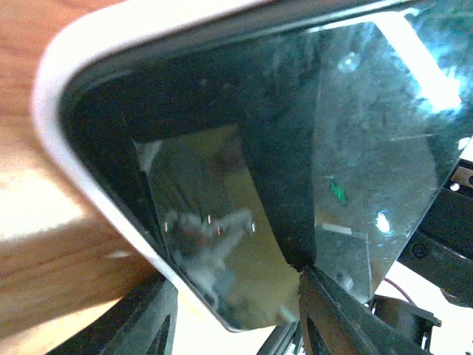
Aligning with the phone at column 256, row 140. Lateral correction? Vertical correction? Measure in meters. Number only. Use signs: + is right and up.
0.004, 0.051

Need depth of the phone from the camera. Measure in meters. Number only.
0.067

